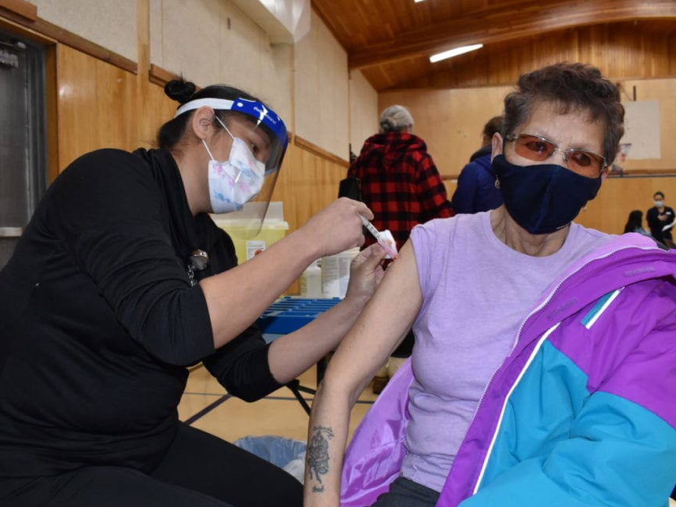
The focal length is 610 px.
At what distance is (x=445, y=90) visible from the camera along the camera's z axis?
11365 millimetres

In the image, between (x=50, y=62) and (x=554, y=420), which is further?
(x=50, y=62)

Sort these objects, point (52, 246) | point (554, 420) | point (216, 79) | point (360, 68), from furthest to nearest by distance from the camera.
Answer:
point (360, 68) → point (216, 79) → point (52, 246) → point (554, 420)

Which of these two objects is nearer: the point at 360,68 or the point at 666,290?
the point at 666,290

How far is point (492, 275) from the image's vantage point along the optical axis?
112cm

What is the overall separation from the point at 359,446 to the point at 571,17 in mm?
9837

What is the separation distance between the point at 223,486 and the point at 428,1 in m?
8.27

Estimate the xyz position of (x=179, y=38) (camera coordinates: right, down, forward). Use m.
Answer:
(-1.10, -1.49, 4.22)

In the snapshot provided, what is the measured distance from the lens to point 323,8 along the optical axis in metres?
7.40

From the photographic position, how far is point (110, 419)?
1064 mm

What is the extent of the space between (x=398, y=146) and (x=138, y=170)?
8.22 feet

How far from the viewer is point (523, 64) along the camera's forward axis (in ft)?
36.3

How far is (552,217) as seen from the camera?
1117 mm

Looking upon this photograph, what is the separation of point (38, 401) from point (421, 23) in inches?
355

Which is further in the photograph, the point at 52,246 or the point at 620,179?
the point at 620,179

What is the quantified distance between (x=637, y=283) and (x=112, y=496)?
894 mm

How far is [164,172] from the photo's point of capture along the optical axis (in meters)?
1.23

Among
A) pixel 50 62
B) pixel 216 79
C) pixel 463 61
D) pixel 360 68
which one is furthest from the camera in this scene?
pixel 463 61

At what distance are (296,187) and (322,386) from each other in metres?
5.83

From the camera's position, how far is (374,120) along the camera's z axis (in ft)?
37.6

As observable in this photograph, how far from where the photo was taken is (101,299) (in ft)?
3.40

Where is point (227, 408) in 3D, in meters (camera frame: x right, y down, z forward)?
(-0.59, 0.82, 3.22)

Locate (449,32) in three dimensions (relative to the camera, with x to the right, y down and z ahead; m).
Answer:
(1.68, -3.32, 9.22)
